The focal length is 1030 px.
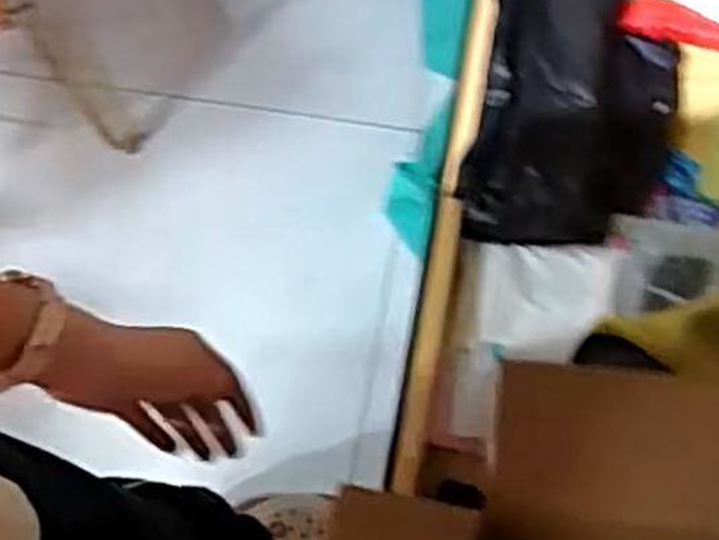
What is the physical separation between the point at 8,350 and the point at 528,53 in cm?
52.3

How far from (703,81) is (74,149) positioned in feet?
3.441

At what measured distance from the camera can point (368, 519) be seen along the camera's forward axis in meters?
0.576

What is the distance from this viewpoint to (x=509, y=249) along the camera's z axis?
83.2cm

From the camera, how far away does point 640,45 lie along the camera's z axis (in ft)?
2.957

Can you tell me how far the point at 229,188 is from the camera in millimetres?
1607

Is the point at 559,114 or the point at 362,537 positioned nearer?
the point at 362,537

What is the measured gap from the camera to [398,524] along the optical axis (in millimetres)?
573

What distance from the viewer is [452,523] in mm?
568

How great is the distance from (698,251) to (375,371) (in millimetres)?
704

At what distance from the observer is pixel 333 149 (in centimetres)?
160.9

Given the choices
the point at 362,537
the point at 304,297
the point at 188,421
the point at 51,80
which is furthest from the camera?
the point at 51,80

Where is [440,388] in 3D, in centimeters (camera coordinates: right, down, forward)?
(6.4, 9.3, 80.9)

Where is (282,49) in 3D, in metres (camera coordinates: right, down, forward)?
(-0.123, -0.358, 1.693)

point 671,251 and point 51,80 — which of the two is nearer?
point 671,251

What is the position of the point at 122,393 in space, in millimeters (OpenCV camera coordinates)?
(-136, 71, 607)

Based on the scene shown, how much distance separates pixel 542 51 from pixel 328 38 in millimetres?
859

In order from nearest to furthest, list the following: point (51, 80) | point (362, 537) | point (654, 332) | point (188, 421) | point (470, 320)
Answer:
point (362, 537) → point (188, 421) → point (654, 332) → point (470, 320) → point (51, 80)

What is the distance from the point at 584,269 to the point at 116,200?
97.2 centimetres

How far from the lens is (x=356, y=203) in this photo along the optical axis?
1562mm

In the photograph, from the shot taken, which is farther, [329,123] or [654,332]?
[329,123]

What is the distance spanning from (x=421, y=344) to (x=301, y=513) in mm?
574

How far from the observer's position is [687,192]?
2.791ft
